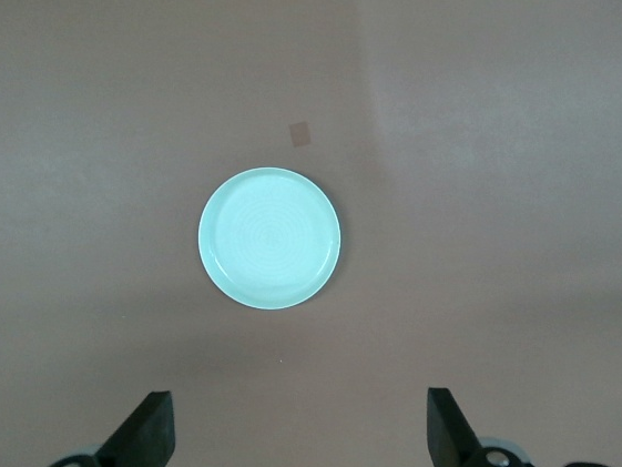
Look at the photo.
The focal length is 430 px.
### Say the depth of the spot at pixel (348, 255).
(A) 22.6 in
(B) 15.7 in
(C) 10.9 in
A

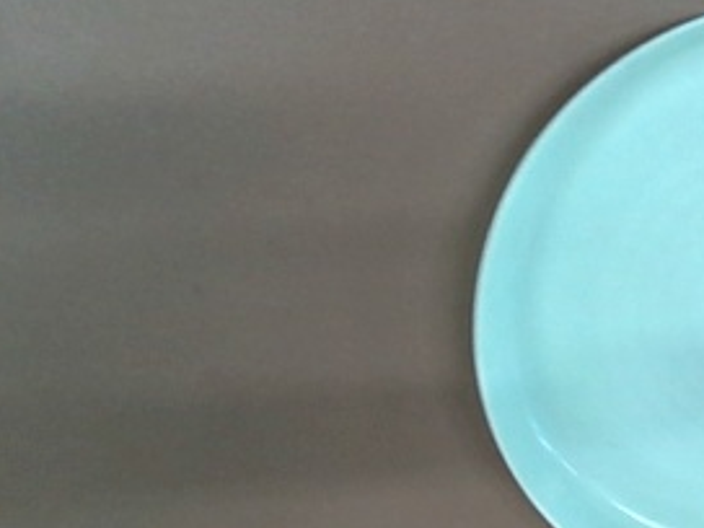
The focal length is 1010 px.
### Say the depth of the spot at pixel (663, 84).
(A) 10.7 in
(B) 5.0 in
A

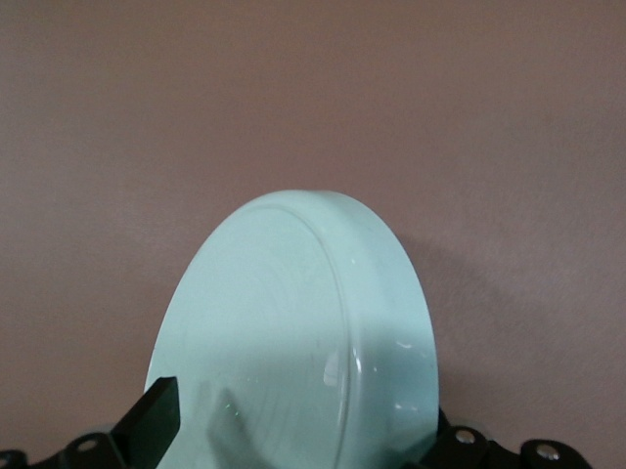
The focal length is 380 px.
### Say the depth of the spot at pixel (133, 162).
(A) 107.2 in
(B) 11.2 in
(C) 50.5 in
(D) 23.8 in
B

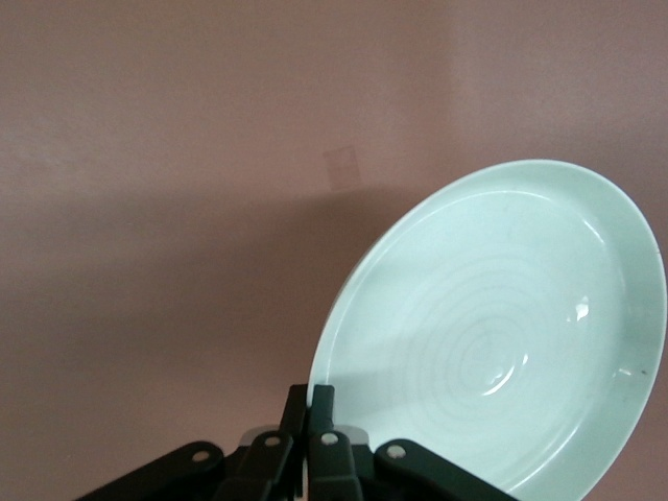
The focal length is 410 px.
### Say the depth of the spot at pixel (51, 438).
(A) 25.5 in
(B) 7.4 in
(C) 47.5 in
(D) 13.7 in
D

